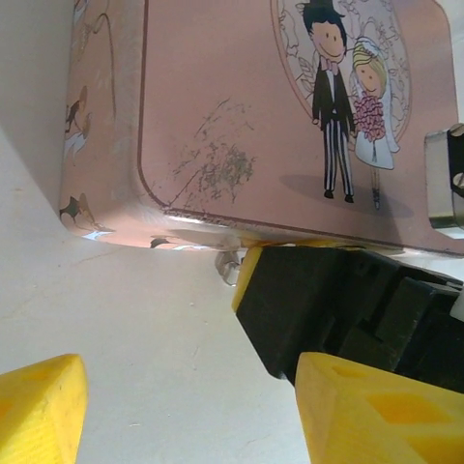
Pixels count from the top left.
Relative to the jaws, the side-to-side position of the pink box at [261, 116] is 0.028 meters to the right.
Aligning the fingers with the pink box at [261, 116], as seen in the wrist camera, takes a vertical move of 0.048 meters up.
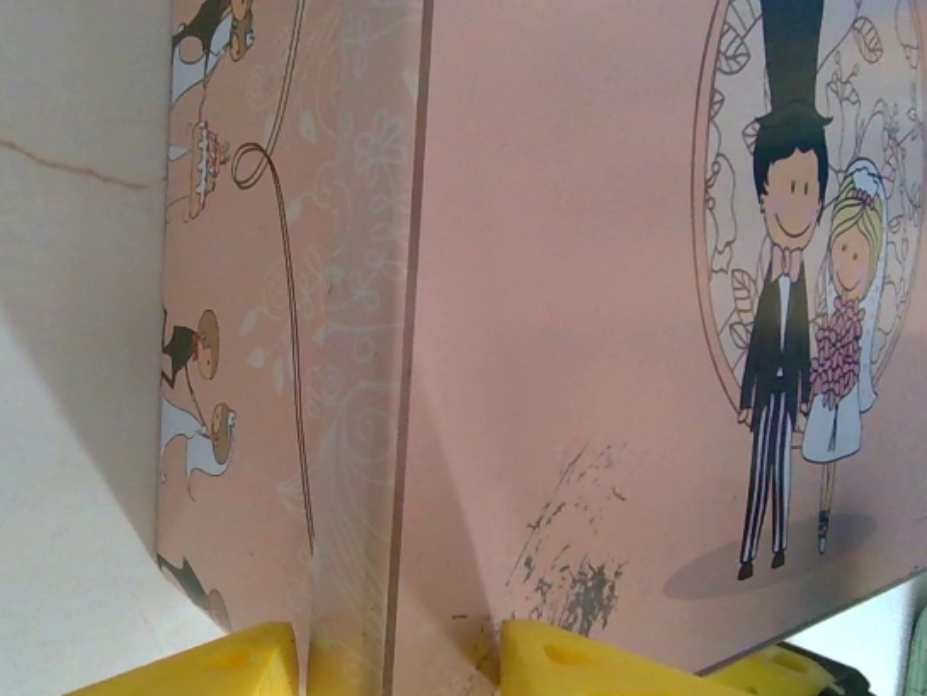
Relative to the jaws, the side-to-side position of the pink box at [604, 341] is 0.031 meters to the right.
Aligning the fingers with the pink box at [604, 341], as seen in the wrist camera, takes a vertical move of 0.038 meters up.
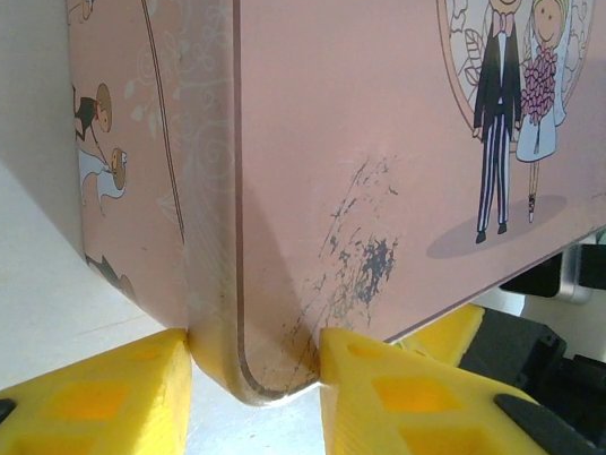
Relative to the jaws, the side-to-side position of the pink box at [357, 142] is 0.023 meters to the right.
Aligning the fingers with the pink box at [357, 142], as seen in the wrist camera, takes a vertical move of 0.039 meters up.
